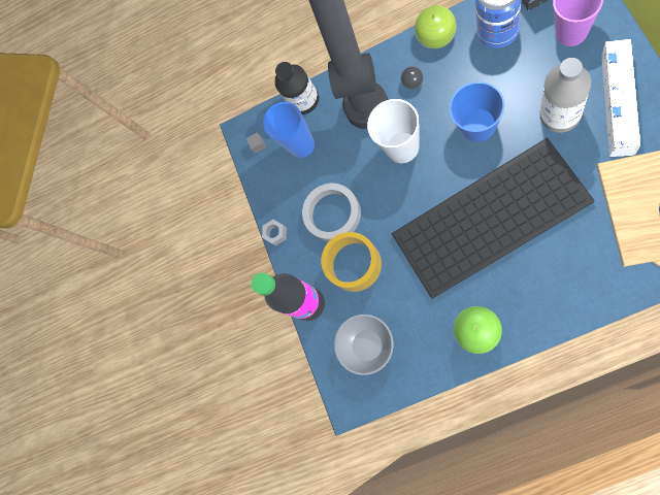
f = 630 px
1. Quick one: depth of the box at pixel 620,98, in mm?
995 mm
2. How far does the nut at pixel 267,232 sit from the box at pixel 620,98, in mm?
620 mm
3. Can you tell how far the nut at pixel 267,232 is from the camera, in mm?
1135 mm
4. how far apart the spot at pixel 349,78 and the spot at pixel 351,242
In mm, please.
276 mm
